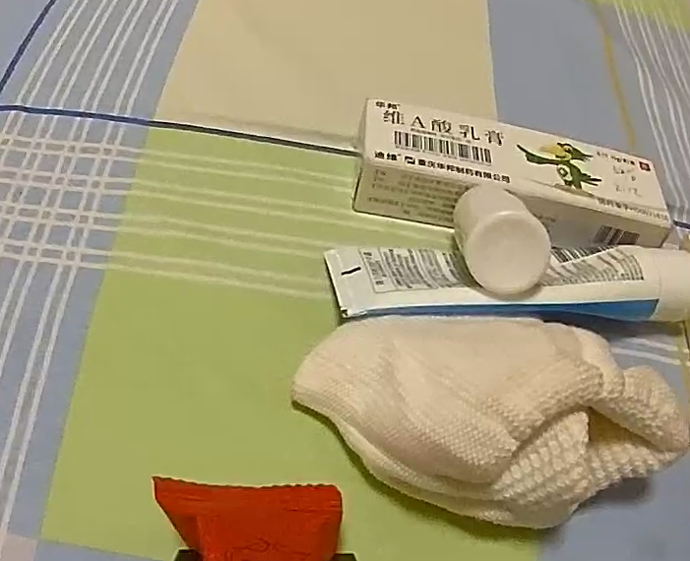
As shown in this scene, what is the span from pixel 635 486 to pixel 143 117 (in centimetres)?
23.3

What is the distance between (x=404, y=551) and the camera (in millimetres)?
202

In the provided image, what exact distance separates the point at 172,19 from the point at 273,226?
0.446 ft

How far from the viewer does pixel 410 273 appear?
0.243 metres

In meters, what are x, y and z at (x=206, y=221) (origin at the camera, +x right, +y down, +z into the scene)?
(-0.050, -0.022, 0.262)

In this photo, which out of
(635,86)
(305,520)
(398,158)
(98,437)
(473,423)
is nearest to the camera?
(305,520)

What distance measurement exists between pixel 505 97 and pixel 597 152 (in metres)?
0.061

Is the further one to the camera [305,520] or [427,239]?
[427,239]

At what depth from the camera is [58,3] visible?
1.075ft

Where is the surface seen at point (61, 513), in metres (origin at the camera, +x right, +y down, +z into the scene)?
(-0.081, 0.065, 0.191)

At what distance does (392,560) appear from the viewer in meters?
0.200

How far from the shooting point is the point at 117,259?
246 millimetres

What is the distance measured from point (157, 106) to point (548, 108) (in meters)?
0.179

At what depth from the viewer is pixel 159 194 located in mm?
266

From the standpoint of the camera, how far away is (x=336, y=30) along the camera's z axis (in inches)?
13.49

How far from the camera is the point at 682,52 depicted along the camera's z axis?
1.313 ft

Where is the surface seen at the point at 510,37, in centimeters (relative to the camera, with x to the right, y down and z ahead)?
(8.7, -12.8, 36.5)

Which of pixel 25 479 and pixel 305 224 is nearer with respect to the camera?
pixel 25 479

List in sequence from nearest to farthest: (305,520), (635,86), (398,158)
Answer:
(305,520)
(398,158)
(635,86)

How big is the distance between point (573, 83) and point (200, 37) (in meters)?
0.183

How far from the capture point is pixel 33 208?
25.4 cm

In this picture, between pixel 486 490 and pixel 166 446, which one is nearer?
pixel 486 490

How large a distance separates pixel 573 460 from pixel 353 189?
5.63 inches
